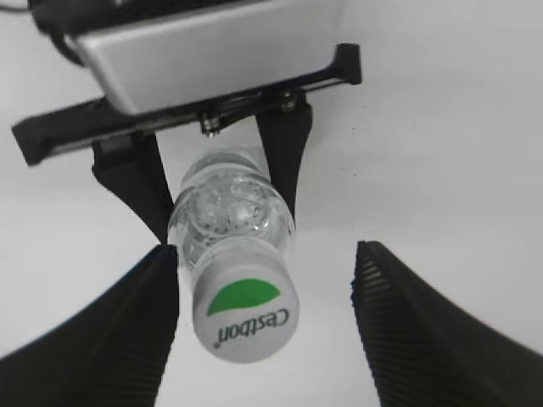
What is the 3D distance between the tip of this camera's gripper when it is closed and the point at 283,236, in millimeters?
52

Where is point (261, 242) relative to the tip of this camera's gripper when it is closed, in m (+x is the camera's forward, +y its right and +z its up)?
(0.013, -0.003, 0.008)

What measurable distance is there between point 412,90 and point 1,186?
28.3 cm

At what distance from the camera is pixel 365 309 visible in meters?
0.111

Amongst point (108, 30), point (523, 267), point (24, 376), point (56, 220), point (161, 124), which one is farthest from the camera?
point (523, 267)

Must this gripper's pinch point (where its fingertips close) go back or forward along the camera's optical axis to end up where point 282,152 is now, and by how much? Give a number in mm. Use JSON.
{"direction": "forward", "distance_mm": 79}

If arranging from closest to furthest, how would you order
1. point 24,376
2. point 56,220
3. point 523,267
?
point 24,376 → point 56,220 → point 523,267

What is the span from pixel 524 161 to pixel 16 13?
0.355 metres

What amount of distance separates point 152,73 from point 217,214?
0.069 metres

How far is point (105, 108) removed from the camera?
0.175 m

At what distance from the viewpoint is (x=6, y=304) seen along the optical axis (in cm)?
28.8

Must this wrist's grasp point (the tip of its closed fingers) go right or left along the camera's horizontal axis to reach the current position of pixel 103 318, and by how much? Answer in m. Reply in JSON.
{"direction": "left", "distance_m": 0.031}

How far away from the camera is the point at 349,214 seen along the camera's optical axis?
0.302 m

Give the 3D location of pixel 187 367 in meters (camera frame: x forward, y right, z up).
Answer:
(0.309, -0.064, -0.132)

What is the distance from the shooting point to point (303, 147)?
20.0 cm

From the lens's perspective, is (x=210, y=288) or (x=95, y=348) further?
(x=210, y=288)

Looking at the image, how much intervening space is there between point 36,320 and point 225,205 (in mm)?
211

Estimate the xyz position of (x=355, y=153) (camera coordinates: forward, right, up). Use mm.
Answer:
(294, 58, 24)

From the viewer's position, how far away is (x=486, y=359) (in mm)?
67

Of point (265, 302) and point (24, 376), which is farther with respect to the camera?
point (265, 302)

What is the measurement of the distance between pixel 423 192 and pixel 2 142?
28.7cm

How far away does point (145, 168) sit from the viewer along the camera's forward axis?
0.188 metres

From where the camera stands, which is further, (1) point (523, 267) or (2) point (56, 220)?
(1) point (523, 267)

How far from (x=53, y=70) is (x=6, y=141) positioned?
0.055 m

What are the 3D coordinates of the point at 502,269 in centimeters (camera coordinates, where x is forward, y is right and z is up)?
(32.1, 17.5, -6.2)

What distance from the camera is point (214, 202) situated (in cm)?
16.8

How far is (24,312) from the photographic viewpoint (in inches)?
11.41
